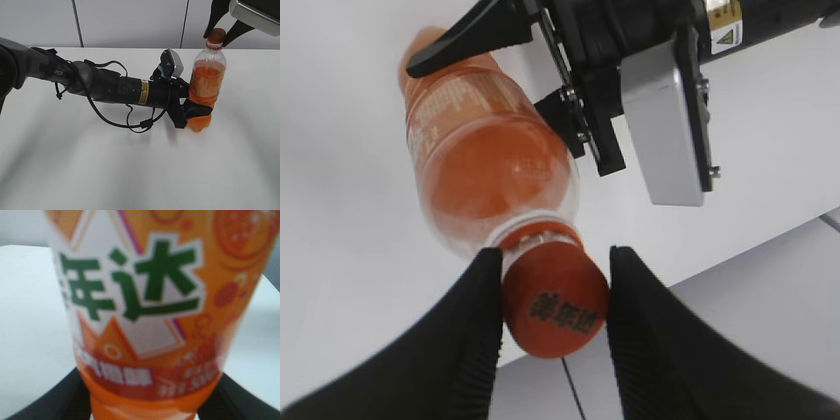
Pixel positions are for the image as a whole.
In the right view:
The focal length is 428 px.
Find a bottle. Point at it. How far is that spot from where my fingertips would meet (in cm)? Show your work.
Where the fingertips would meet: at (557, 284), depth: about 12.1 cm
Bottle: at (490, 166), depth: about 15.3 cm
Ahead = object depth - fingertip depth = 15.3 - 12.1 = 3.2 cm
Right of the fingertips: about -2.4 cm
Down from the fingertips: about -3.5 cm
Distance = sqrt(ahead^2 + right^2 + down^2) = sqrt(3.2^2 + (-2.4)^2 + (-3.5)^2) = 5.3 cm
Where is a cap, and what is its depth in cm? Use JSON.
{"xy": [557, 302], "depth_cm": 10.8}
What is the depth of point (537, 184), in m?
0.157
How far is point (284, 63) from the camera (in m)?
0.281
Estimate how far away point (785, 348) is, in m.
0.554
